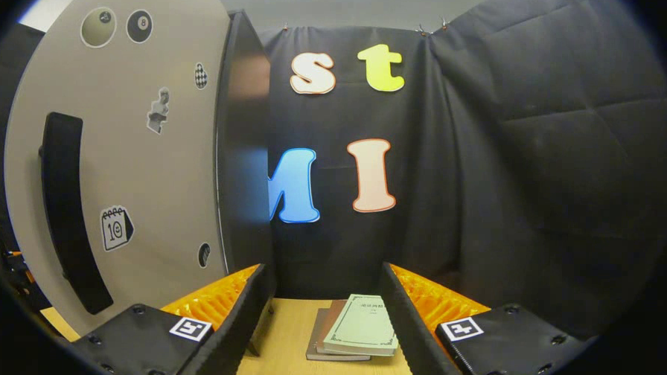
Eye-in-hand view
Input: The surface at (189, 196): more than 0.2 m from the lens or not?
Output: yes
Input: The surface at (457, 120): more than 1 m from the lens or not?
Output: no
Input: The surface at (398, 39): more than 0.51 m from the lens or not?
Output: yes
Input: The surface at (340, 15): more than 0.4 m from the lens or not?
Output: yes
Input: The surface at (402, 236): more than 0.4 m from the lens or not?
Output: yes
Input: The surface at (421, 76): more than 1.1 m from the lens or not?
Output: no
